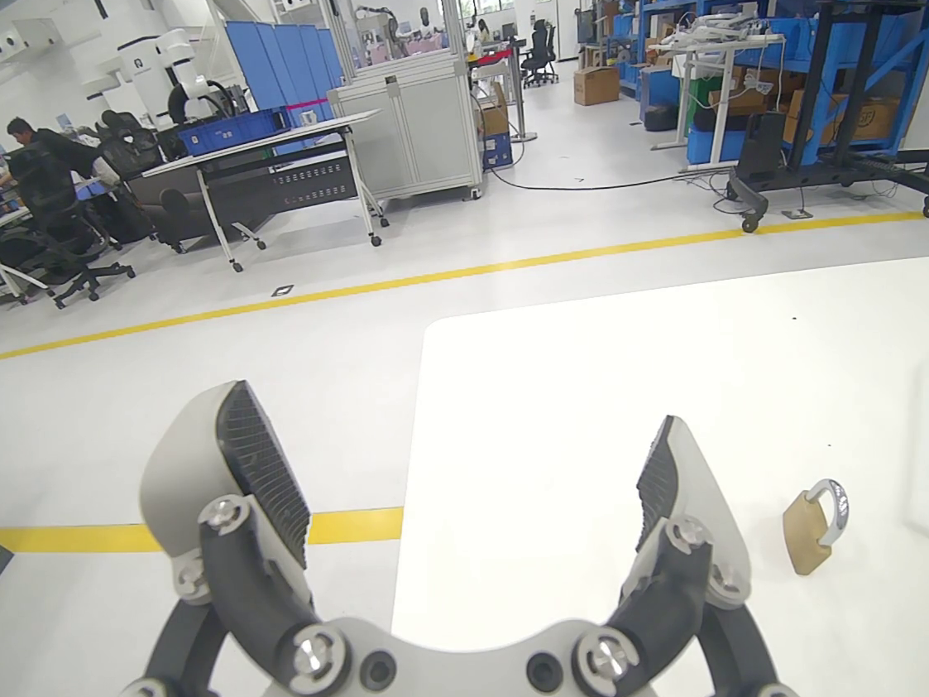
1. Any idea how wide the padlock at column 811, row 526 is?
My estimate is 3.5 centimetres.
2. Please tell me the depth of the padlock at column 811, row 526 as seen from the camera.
23.5 centimetres.
